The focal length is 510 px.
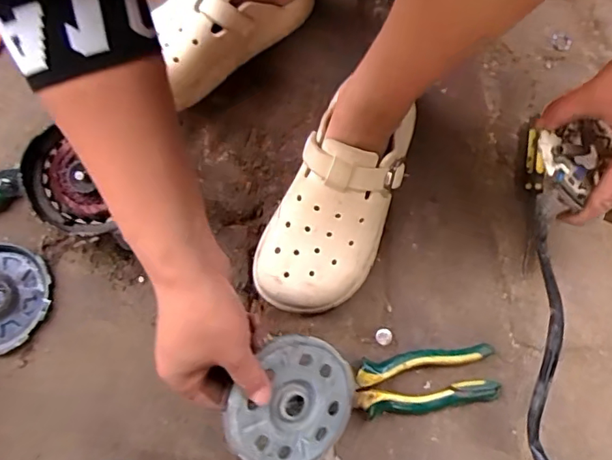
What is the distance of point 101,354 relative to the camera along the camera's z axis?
20.45 inches

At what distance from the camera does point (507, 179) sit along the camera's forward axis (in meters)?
0.518

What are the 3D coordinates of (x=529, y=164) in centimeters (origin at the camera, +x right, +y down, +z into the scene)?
(23.1, -6.7, 50.0)

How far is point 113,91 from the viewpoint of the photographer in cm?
28.9

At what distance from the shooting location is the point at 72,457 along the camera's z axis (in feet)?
1.662

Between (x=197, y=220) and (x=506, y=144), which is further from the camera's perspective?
(x=506, y=144)

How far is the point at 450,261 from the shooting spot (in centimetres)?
50.4

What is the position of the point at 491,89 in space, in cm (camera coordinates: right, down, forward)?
(20.5, -15.6, 53.4)

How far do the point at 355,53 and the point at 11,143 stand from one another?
15.05 inches

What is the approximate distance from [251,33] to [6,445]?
1.469 ft

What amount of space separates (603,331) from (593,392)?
2.29 inches

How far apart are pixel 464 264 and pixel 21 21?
410 mm

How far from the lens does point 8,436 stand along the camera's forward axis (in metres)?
0.508

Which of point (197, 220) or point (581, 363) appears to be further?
point (581, 363)

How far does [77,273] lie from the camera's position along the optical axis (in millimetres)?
533

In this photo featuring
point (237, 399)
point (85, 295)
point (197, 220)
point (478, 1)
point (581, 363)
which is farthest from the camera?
point (85, 295)

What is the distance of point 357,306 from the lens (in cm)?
50.5

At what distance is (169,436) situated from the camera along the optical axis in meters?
0.499

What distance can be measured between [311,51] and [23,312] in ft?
1.291

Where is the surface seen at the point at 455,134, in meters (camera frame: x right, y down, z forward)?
(0.163, -0.103, 0.530)

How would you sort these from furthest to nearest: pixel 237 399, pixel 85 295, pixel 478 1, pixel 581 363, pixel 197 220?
pixel 85 295
pixel 581 363
pixel 237 399
pixel 197 220
pixel 478 1

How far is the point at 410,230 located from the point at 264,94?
0.218 meters

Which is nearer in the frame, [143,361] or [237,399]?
[237,399]
